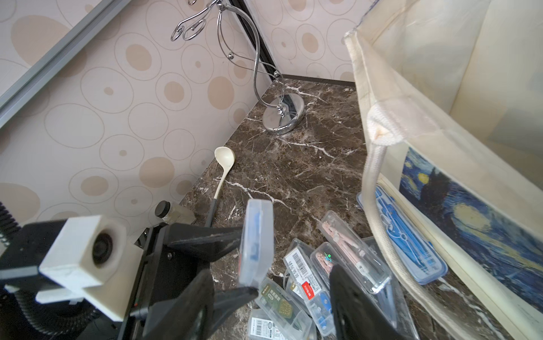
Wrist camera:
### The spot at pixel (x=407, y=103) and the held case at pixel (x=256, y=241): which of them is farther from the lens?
the spot at pixel (x=407, y=103)

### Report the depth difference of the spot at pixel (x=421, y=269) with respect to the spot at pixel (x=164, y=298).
approximately 120 millimeters

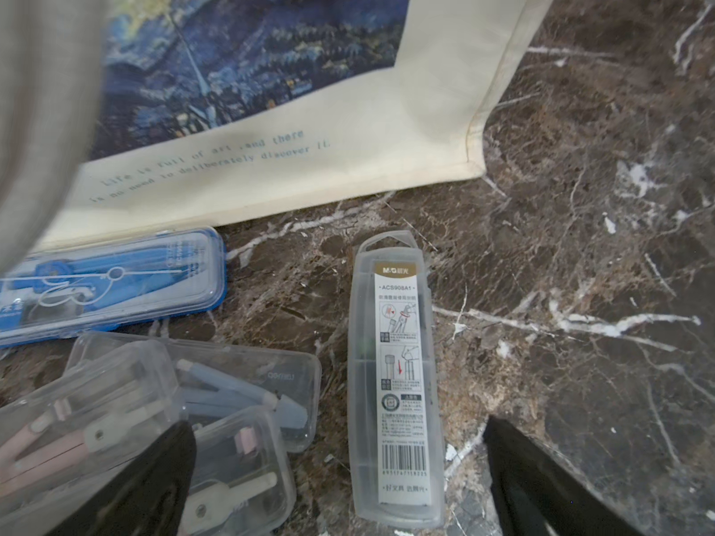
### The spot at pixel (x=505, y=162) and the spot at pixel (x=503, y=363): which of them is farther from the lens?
the spot at pixel (x=505, y=162)

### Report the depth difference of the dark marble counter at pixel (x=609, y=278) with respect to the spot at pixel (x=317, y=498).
approximately 46 millimeters

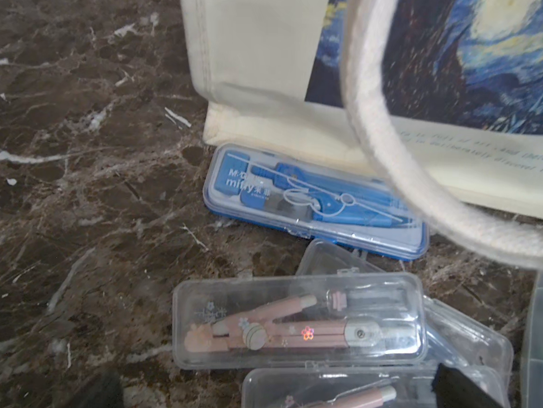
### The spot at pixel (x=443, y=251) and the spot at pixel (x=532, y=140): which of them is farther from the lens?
the spot at pixel (x=443, y=251)

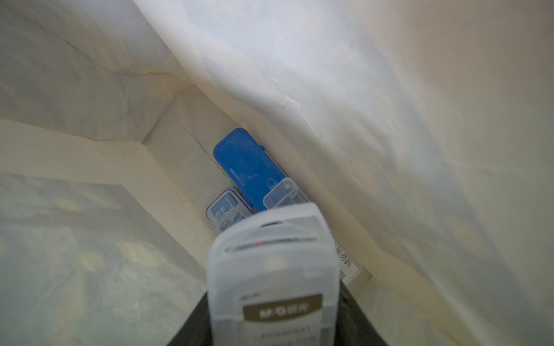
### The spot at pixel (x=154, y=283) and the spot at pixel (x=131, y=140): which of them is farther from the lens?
the spot at pixel (x=131, y=140)

